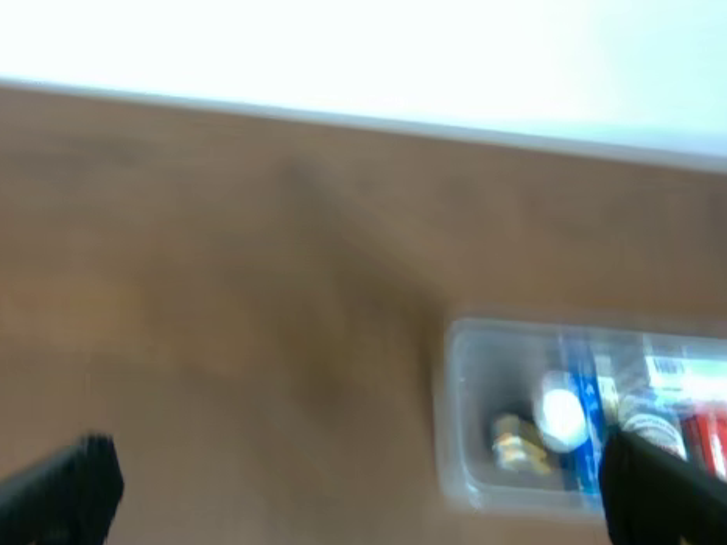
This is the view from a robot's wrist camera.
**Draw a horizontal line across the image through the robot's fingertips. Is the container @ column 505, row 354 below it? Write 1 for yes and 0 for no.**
0.

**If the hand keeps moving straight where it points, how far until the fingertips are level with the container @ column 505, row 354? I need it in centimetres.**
Roughly 31.5 centimeters.

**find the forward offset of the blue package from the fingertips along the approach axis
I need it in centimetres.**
24.3 centimeters along the approach axis.

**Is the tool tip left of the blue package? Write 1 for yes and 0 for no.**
1

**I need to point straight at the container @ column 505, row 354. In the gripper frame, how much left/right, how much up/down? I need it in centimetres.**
Go 14.4 centimeters to the right and 19.4 centimeters down.

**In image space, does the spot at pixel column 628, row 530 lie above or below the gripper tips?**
In the picture, the spot at pixel column 628, row 530 is below the gripper tips.

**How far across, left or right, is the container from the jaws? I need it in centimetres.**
It comes to 14.4 centimeters to the right.

